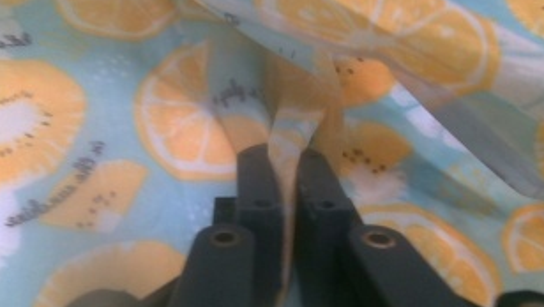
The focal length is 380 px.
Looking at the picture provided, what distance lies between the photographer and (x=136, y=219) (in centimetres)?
9.0

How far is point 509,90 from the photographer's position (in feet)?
0.290

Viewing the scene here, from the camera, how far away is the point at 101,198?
0.090 m

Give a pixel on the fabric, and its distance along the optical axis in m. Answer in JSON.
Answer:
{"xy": [290, 133], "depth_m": 0.105}

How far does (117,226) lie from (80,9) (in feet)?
0.229

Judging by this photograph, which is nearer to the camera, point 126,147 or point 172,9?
point 126,147

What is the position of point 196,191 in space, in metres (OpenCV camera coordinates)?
(-0.019, 0.010, 0.096)

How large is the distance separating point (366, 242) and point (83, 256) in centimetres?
6.2

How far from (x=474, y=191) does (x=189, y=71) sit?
0.092 metres

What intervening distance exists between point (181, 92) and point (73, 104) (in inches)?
1.15

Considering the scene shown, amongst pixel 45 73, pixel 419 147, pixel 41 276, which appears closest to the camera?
pixel 41 276

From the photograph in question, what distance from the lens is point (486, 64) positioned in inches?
3.40

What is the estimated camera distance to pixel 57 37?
0.352ft

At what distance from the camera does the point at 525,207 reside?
0.119m

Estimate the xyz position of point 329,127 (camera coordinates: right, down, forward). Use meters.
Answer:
(0.016, -0.007, 0.112)

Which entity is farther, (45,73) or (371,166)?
(371,166)

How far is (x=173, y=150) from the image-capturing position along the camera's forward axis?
0.326 ft

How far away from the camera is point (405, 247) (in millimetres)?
70
